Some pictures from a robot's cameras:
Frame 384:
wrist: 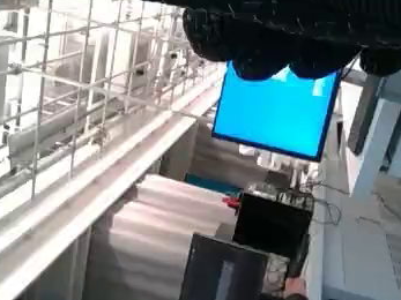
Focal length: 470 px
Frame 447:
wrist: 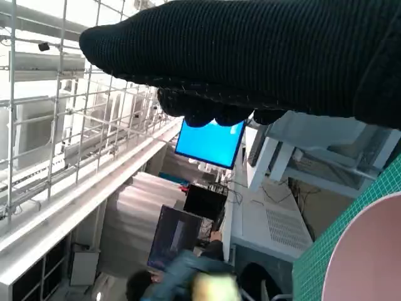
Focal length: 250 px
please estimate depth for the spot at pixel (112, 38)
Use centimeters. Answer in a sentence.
The spot at pixel (112, 38) sits about 7.5 centimeters away.

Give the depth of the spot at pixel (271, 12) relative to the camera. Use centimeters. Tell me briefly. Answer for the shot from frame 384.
Roughly 7.0 centimeters.

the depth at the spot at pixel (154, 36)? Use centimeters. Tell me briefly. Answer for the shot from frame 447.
About 6.9 centimeters.

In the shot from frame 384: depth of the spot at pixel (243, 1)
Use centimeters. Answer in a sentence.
The camera is 7.1 centimeters from the spot at pixel (243, 1).

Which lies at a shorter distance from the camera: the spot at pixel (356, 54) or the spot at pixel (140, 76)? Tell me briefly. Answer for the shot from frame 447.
Looks like the spot at pixel (356, 54).

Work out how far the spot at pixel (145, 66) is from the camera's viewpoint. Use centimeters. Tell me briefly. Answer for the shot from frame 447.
Maybe 7.3 centimeters.

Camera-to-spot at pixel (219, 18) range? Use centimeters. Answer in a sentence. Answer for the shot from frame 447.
The camera is 6.3 centimeters from the spot at pixel (219, 18).

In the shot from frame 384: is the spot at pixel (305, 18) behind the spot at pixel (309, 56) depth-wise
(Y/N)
N

